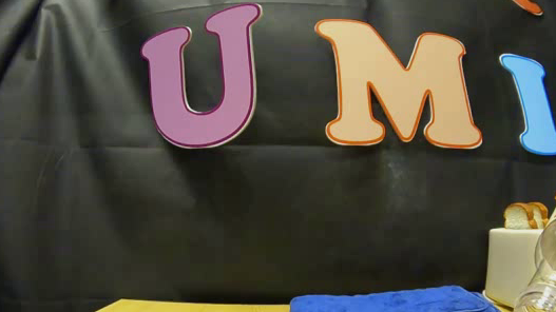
more distant of the spot at pixel <39, 74> / the spot at pixel <362, 0>	The spot at pixel <362, 0>
estimated depth of the spot at pixel <57, 177>	58.9 centimeters
estimated depth of the spot at pixel <311, 67>	67.9 centimeters
distance camera to the spot at pixel <504, 255>	50.9 centimeters
the spot at pixel <34, 179> depth (from camera)	53.8 centimeters
